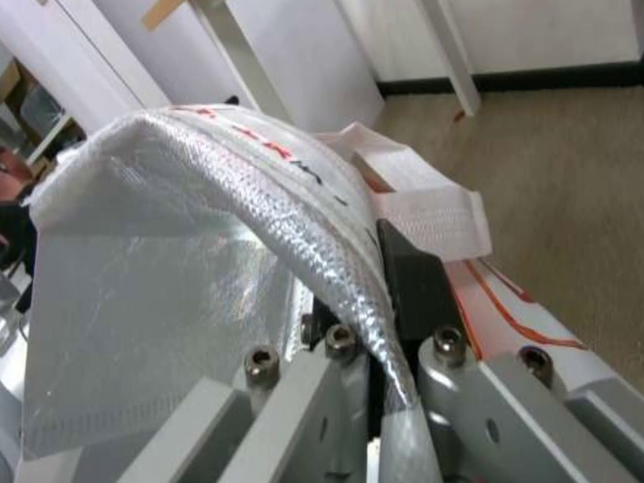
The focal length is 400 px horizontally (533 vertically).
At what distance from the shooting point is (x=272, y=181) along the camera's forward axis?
4.49 inches

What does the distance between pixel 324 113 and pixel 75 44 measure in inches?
29.94

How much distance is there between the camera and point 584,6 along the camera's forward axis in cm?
83.2

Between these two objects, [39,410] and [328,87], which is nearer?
[39,410]

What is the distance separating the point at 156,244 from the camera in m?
0.205

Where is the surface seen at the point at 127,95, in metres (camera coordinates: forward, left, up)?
(0.999, 0.482, 0.272)

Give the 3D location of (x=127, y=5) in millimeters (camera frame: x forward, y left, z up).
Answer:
(1059, 515, 471)

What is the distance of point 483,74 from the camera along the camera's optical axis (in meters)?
1.149

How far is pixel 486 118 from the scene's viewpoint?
1119mm

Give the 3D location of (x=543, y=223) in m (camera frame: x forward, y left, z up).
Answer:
(0.840, -0.482, 0.029)

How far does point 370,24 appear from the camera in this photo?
4.461 feet

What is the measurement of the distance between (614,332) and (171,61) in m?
1.161

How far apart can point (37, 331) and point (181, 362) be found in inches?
2.71

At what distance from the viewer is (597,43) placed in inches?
33.97

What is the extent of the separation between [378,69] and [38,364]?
56.66 inches

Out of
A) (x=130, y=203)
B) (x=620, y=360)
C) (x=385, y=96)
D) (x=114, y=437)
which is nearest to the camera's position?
(x=130, y=203)

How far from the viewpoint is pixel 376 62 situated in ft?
4.829

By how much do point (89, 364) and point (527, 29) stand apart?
3.553 feet

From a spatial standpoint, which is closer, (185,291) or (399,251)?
(399,251)

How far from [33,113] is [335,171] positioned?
3.047 meters

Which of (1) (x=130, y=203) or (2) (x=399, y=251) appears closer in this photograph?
(2) (x=399, y=251)

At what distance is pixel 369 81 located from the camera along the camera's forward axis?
1.504 m

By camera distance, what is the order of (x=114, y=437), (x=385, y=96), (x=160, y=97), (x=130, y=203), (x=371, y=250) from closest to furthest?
(x=371, y=250) → (x=130, y=203) → (x=114, y=437) → (x=160, y=97) → (x=385, y=96)
